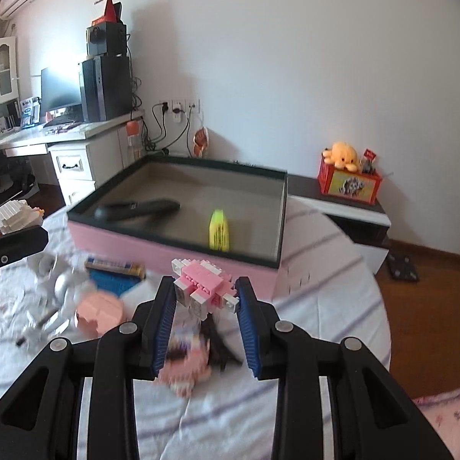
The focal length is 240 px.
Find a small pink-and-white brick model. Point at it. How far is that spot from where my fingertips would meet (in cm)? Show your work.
Where the fingertips would meet: at (205, 289), depth ≈ 12.9 cm
Small pink-and-white brick model: at (203, 286), depth ≈ 10.9 cm
Forward = object depth - fingertip depth = 10.9 - 12.9 = -2.0 cm
Right of the fingertips ≈ -0.1 cm
Down from the fingertips ≈ -0.7 cm
Straight-line distance = sqrt(forward^2 + right^2 + down^2) = sqrt((-2.0)^2 + (-0.1)^2 + (-0.7)^2) = 2.1 cm
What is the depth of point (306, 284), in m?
0.26
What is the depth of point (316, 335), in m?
0.20
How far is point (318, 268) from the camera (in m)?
0.28
